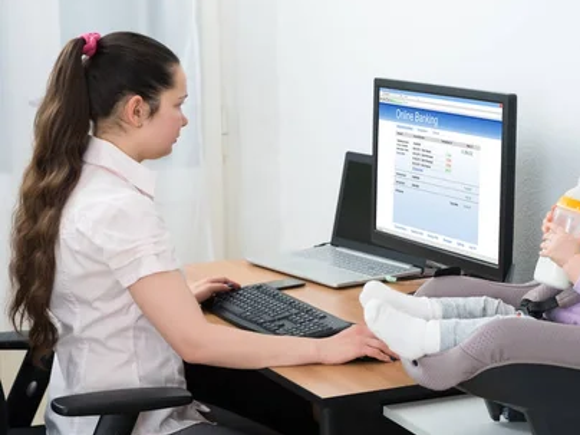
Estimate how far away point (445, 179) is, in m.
2.365
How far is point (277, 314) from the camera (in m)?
2.264
